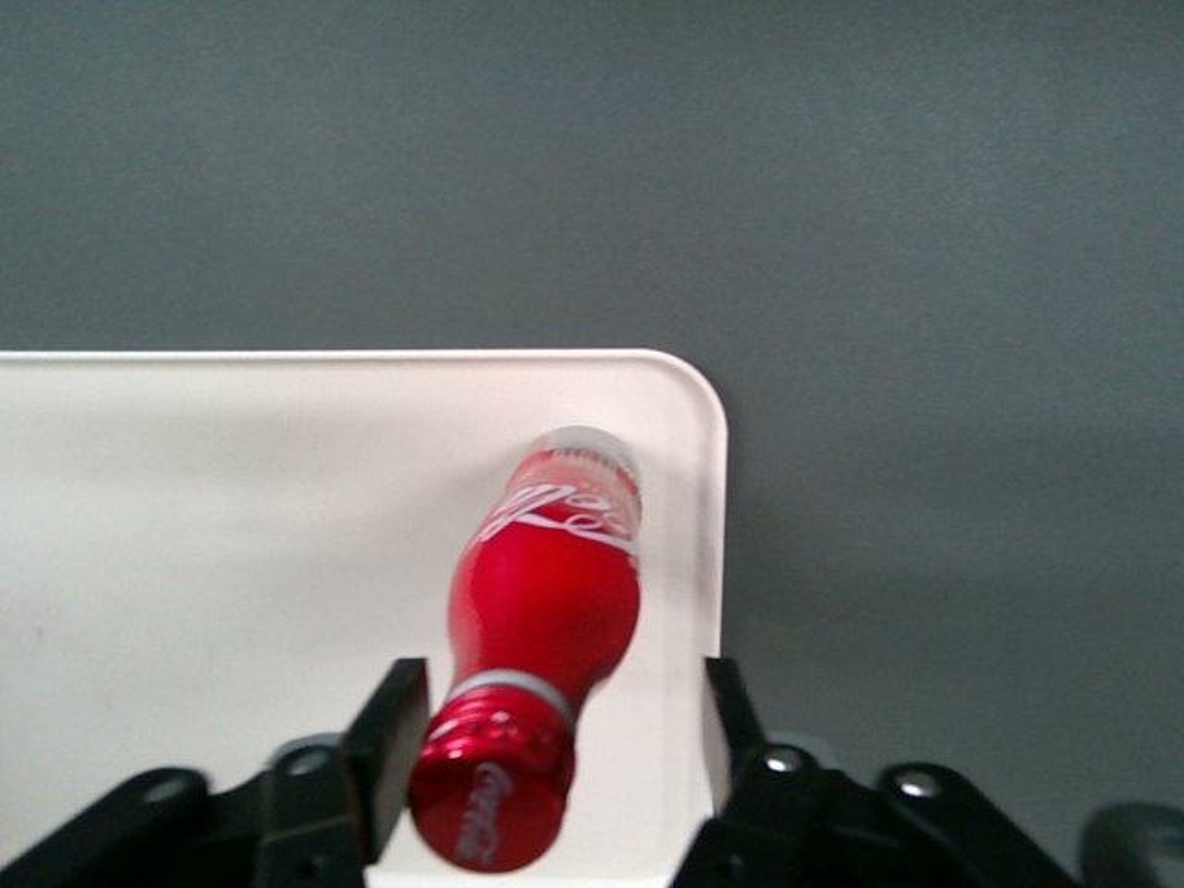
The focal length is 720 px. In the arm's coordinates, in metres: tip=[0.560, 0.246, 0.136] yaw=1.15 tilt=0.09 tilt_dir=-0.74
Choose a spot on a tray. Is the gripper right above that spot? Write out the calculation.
Tray: at (224, 537)
Going straight down, the gripper lands at: (555, 689)
Offset right in the image ≈ -0.160 m
Offset up in the image ≈ -0.017 m, after correcting for the viewing angle (in raw pixels, the point is above the landing spot)
Image right, in the arm's axes = (cos(yaw), sin(yaw)) = (cos(1.15), sin(1.15)) = (0.408, 0.913)
Image up, in the arm's axes = (-sin(yaw), cos(yaw)) = (-0.913, 0.408)
Move = offset right * image right + offset up * image up = -0.160 * (0.408, 0.913) + (-0.017) * (-0.913, 0.408) = (-0.050, -0.153) m
Goal = tip + move = (0.560, 0.246) + (-0.050, -0.153) = (0.510, 0.093) m
Distance to move = sqrt((-0.050)^2 + (-0.153)^2) = 0.161 m
Lined up (within 0.02 m)? 0.161 >= 0.02, so no
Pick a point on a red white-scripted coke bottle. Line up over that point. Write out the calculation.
Red white-scripted coke bottle: at (550, 602)
Going straight down, the gripper lands at: (555, 689)
Offset right in the image ≈ -0.002 m
Offset up in the image ≈ 0.013 m
Image right, in the arm's axes = (cos(yaw), sin(yaw)) = (cos(1.15), sin(1.15)) = (0.408, 0.913)
Image up, in the arm's axes = (-sin(yaw), cos(yaw)) = (-0.913, 0.408)
Move = offset right * image right + offset up * image up = -0.002 * (0.408, 0.913) + 0.013 * (-0.913, 0.408) = (-0.013, 0.003) m
Goal = tip + move = (0.560, 0.246) + (-0.013, 0.003) = (0.547, 0.249) m
Distance to move = sqrt((-0.013)^2 + 0.003^2) = 0.013 m
Lined up before moving (within 0.02 m)? 0.013 < 0.02, so yes
